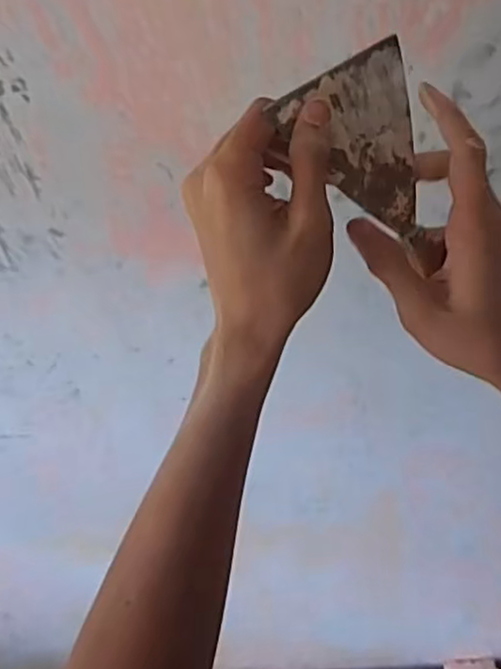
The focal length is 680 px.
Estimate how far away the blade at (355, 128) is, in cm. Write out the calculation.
Edge pixels: (396, 35), (396, 234)
Real size ~ 10.8 cm
Apparent size = 234 - 35 = 199 px
Distance = focal length * real size / apparent size = 680 * 10.8 / 199 = 36.9 cm
